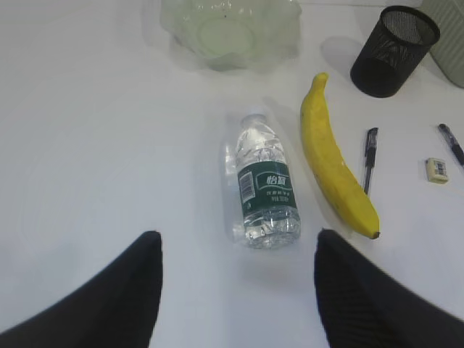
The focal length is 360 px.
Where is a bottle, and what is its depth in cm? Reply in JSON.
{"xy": [271, 217], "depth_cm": 35.7}
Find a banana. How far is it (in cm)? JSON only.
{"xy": [341, 188], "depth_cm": 40.9}
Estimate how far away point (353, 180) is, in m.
0.42
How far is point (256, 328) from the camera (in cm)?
35.4
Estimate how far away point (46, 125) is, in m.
0.44
